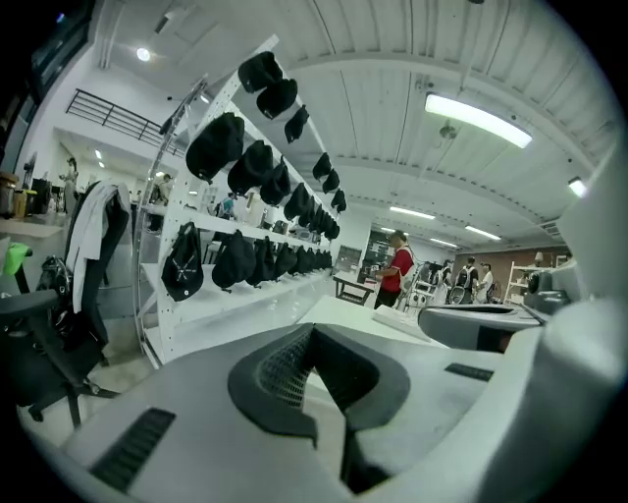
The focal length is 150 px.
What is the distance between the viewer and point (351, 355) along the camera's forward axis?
65mm

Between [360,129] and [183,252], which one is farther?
[360,129]

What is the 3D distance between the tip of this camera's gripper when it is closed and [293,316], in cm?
169.9

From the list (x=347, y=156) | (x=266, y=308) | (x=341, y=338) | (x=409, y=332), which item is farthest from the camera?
(x=347, y=156)

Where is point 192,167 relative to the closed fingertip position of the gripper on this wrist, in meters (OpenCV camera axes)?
(-0.362, -0.305, 0.227)

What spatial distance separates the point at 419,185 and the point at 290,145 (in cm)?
292.9

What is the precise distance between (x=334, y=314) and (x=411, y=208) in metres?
4.551

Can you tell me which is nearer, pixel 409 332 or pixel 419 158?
pixel 409 332

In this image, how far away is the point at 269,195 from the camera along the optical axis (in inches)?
27.37

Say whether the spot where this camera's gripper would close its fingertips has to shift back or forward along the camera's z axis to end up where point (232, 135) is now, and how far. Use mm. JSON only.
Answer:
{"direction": "forward", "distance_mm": 226}

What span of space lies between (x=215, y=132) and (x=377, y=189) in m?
3.943

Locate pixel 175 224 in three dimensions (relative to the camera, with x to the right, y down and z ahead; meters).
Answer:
(-0.405, -0.080, 0.345)

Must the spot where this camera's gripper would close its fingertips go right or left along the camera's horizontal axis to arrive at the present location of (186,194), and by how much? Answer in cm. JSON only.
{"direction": "left", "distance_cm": 38.7}

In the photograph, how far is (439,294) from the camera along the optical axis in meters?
3.087

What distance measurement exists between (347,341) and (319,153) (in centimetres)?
144.3

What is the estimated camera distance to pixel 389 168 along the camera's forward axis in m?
2.316

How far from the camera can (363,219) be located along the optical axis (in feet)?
15.694

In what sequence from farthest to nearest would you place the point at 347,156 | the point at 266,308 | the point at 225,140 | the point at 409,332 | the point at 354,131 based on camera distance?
the point at 347,156
the point at 354,131
the point at 266,308
the point at 409,332
the point at 225,140

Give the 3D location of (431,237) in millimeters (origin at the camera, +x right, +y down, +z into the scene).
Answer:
(4205, -499, 4356)

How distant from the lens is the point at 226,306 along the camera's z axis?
612 millimetres

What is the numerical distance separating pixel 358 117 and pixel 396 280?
2.255m

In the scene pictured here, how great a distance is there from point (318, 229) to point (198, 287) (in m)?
1.131

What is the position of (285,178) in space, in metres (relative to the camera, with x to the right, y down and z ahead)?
(-0.135, -0.377, 0.710)

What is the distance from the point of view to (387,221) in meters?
4.782

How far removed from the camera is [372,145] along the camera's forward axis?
2.068 meters

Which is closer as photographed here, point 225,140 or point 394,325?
point 225,140

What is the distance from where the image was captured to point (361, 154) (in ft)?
7.853
